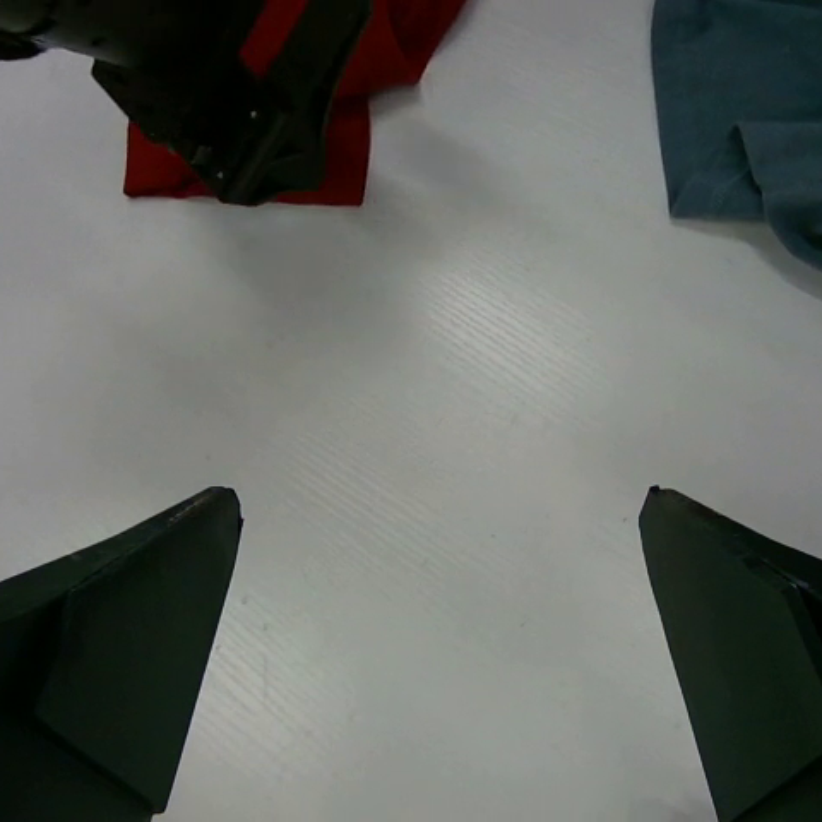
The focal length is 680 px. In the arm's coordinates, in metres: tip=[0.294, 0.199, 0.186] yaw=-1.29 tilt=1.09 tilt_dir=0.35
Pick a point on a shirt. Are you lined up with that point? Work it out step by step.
Shirt: pixel (405, 38)
Going straight down, the gripper lands at: (490, 536)
Offset right in the image: about -0.043 m
Offset up in the image: about 0.282 m
Image right, in the arm's axes = (cos(yaw), sin(yaw)) = (cos(-1.29), sin(-1.29)) = (0.277, -0.961)
Image up, in the arm's axes = (-sin(yaw), cos(yaw)) = (0.961, 0.277)
Move = offset right * image right + offset up * image up = -0.043 * (0.277, -0.961) + 0.282 * (0.961, 0.277) = (0.259, 0.119) m
Goal = tip + move = (0.294, 0.199) + (0.259, 0.119) = (0.553, 0.318) m
Length of the move = sqrt(0.259^2 + 0.119^2) = 0.285 m
Lined up (within 0.02 m)? 0.285 >= 0.02, so no
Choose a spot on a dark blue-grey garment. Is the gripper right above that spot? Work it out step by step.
Dark blue-grey garment: pixel (785, 120)
Going straight down, the gripper lands at: (490, 536)
Offset right in the image: about 0.154 m
Offset up in the image: about 0.205 m
Image right, in the arm's axes = (cos(yaw), sin(yaw)) = (cos(-1.29), sin(-1.29)) = (0.277, -0.961)
Image up, in the arm's axes = (-sin(yaw), cos(yaw)) = (0.961, 0.277)
Move = offset right * image right + offset up * image up = 0.154 * (0.277, -0.961) + 0.205 * (0.961, 0.277) = (0.240, -0.091) m
Goal = tip + move = (0.294, 0.199) + (0.240, -0.091) = (0.534, 0.108) m
Length of the move = sqrt(0.240^2 + (-0.091)^2) = 0.257 m
Lined up (within 0.02 m)? 0.257 >= 0.02, so no
